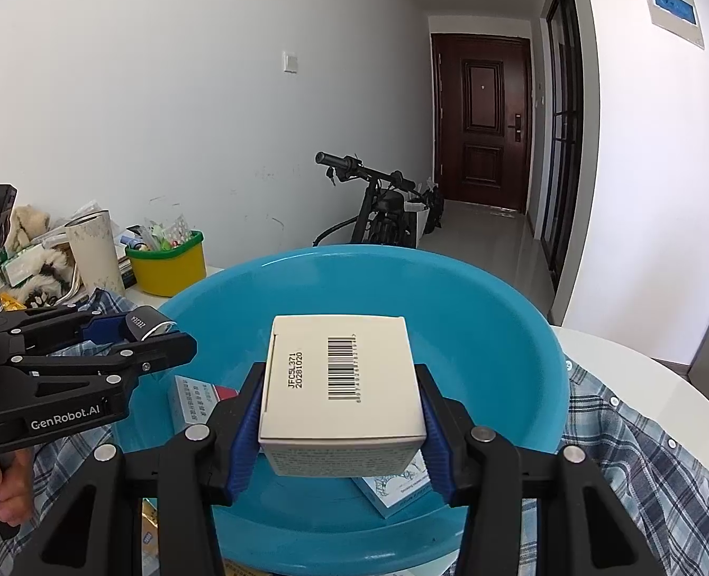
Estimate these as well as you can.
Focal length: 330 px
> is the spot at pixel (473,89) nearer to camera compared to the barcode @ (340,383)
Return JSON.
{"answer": false}
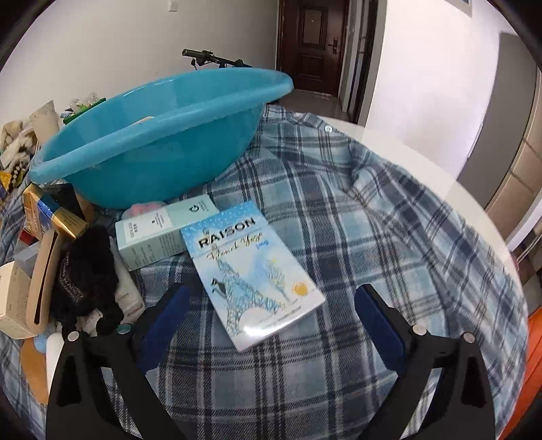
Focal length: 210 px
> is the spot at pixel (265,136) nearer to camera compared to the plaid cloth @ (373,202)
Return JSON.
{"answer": false}
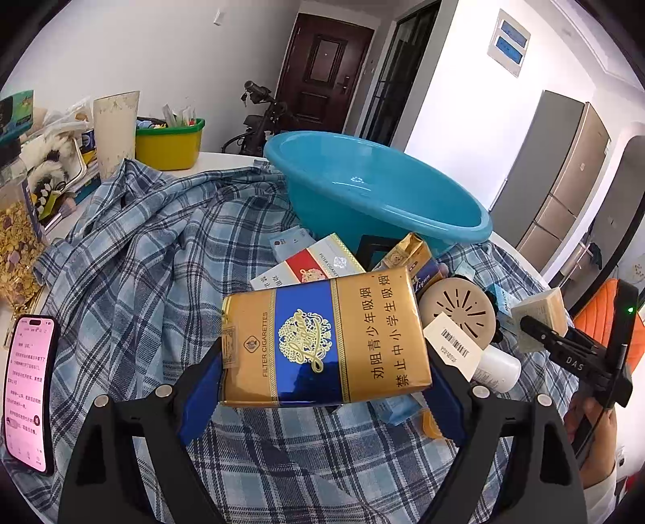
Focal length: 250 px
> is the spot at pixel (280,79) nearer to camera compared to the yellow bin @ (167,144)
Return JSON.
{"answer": false}
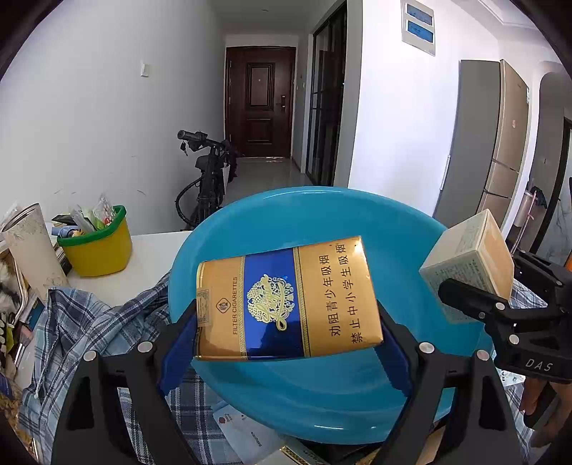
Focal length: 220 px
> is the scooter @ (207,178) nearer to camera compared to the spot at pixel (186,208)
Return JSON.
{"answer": true}
